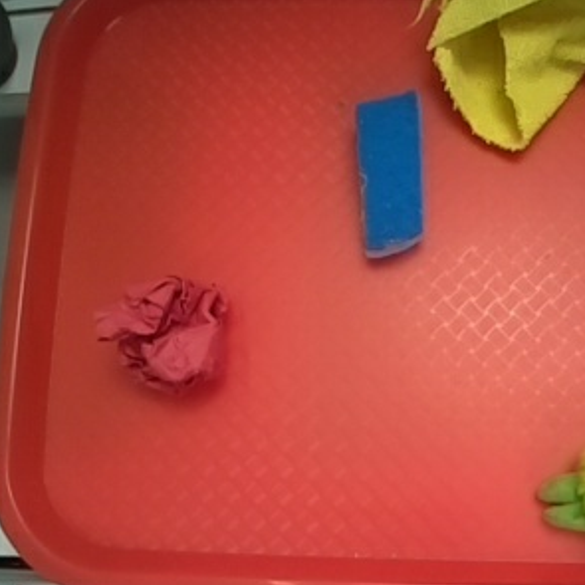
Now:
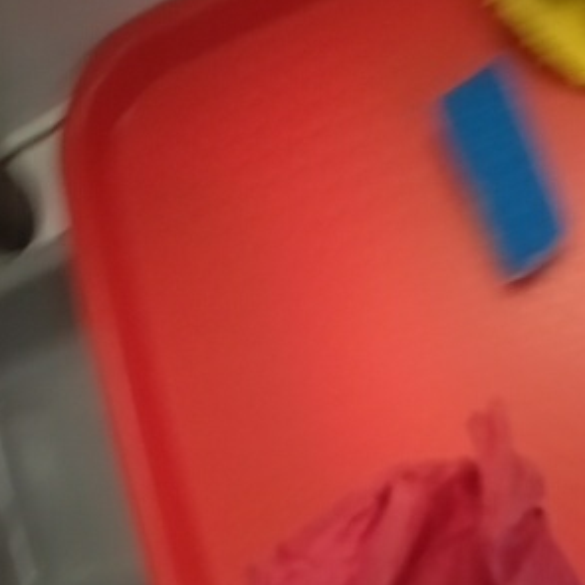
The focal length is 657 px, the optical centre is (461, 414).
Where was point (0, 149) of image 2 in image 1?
[5, 5]
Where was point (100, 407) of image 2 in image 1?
[0, 244]
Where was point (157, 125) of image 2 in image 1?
[138, 39]
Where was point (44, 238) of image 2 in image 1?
[7, 92]
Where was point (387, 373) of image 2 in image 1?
[250, 296]
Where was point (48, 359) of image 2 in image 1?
out of view
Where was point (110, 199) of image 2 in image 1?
[76, 81]
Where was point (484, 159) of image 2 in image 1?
[379, 159]
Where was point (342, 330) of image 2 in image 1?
[226, 250]
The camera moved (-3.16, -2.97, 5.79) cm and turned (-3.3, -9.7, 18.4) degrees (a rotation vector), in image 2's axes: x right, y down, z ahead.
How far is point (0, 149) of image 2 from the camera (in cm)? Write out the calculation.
Same point in image 1: (5, 5)
Lens distortion: too large to triangulate
Depth by eye ≈ 27.1 cm
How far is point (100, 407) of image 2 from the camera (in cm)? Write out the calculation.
Same point in image 1: (0, 244)
Lens distortion: too large to triangulate
Depth by eye ≈ 26.1 cm
